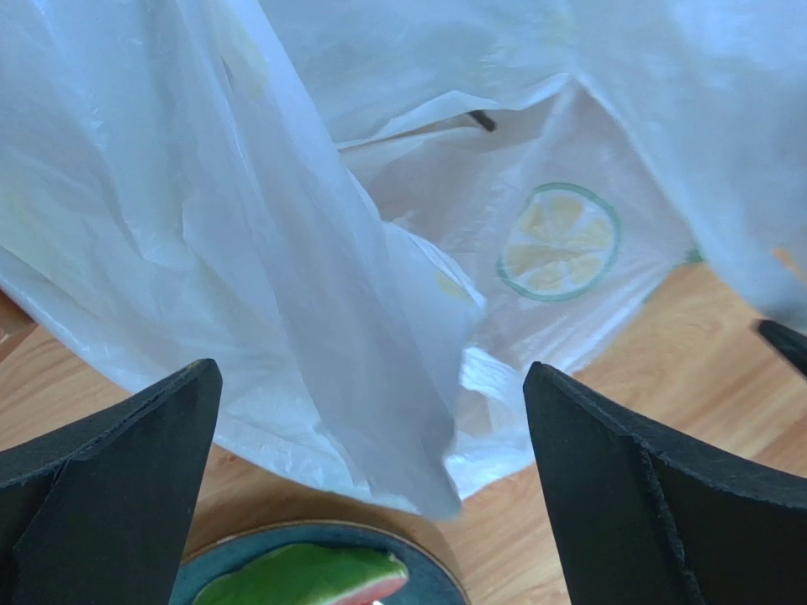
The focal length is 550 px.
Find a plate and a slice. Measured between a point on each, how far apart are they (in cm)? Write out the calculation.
Plate: at (421, 564), depth ≈ 28.8 cm
Slice: at (309, 574), depth ≈ 25.6 cm
Difference across the image ≈ 5.6 cm
Depth difference = 28.8 - 25.6 = 3.2 cm
Distance = sqrt(difference across the image^2 + depth difference^2) = sqrt(5.6^2 + 3.2^2) = 6.4 cm
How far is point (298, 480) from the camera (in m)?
0.264
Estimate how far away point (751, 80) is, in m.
0.192
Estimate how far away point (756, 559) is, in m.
0.059
